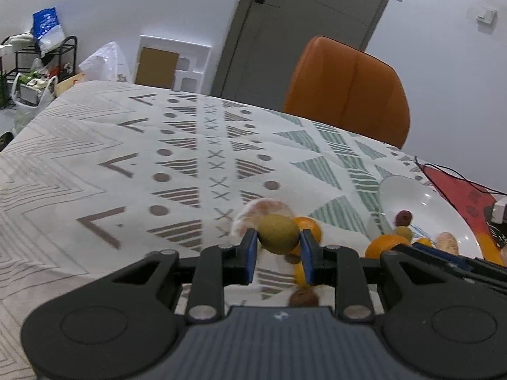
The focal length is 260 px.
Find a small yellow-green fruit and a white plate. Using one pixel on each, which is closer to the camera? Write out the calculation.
Small yellow-green fruit: at (278, 232), depth ≈ 13.7 cm
White plate: at (433, 213), depth ≈ 37.5 cm
Compare the depths: 13.7 < 37.5
Closer: small yellow-green fruit
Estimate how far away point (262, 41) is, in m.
1.47
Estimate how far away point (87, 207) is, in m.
0.19
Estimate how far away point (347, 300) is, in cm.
6.5
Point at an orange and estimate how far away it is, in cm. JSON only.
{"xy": [307, 221], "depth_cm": 24.1}
